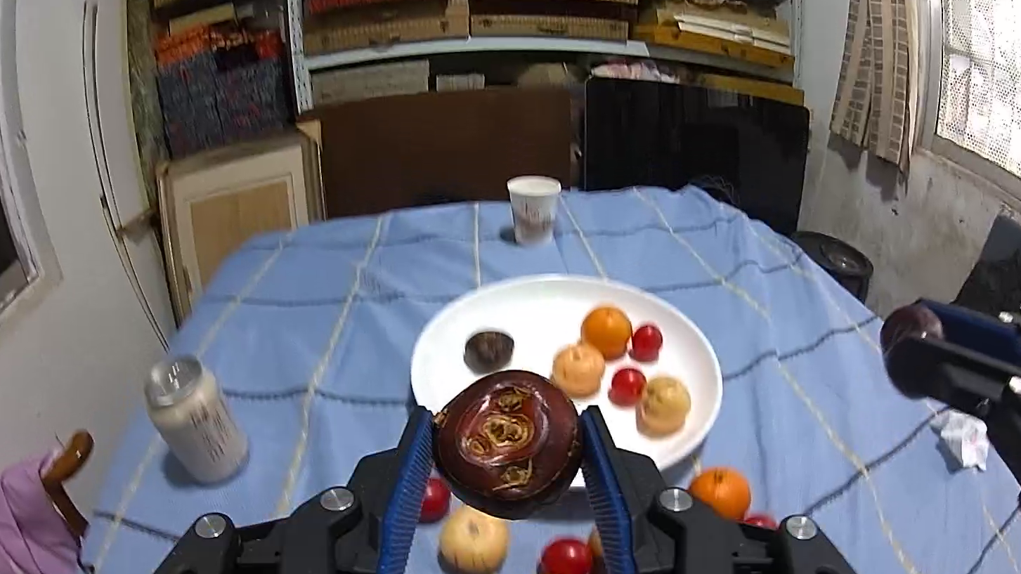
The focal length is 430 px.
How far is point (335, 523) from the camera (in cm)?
6.7
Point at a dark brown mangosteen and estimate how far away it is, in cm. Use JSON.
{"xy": [508, 447], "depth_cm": 10.4}
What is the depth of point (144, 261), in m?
1.125
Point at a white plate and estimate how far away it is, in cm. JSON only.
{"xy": [455, 341], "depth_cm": 38.8}
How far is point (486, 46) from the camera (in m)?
1.180
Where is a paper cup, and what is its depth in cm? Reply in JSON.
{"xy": [534, 208], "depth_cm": 56.4}
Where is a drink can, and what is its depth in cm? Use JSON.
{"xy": [195, 422], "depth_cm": 24.1}
